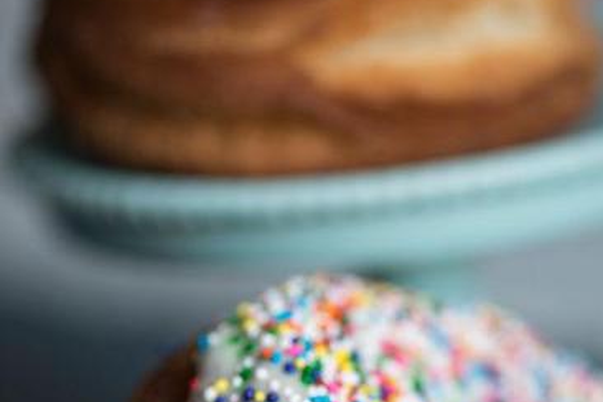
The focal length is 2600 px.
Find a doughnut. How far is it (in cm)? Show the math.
Position in the image: (315, 60)
Endpoints: (43, 65), (602, 50)
Size in the image = √((602 - 43)² + (65 - 50)²) = 559 px
True size ≈ 8.8 cm
Distance = focal length · true size / size in the image = 2600 · 8.8 / 559 = 40.9 cm
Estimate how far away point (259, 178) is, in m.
0.41
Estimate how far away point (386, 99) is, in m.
0.41
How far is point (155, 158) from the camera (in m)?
0.42
